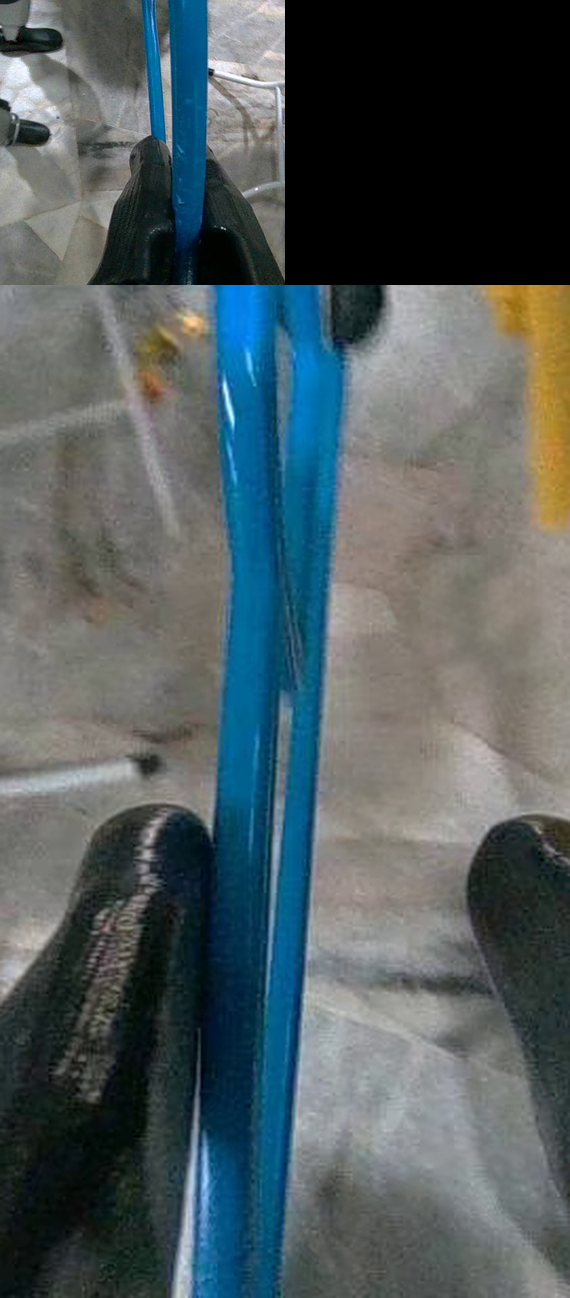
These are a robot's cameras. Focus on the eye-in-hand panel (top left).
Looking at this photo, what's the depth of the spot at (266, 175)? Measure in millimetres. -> About 883 mm.
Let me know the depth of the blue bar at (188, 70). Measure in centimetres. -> The depth is 5.6 cm.
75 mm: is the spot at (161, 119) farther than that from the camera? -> Yes
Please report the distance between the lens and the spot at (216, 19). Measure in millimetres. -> It's roughly 847 mm from the lens.
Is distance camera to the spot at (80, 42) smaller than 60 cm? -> No
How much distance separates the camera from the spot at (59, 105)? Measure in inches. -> The camera is 28.4 in from the spot at (59, 105).
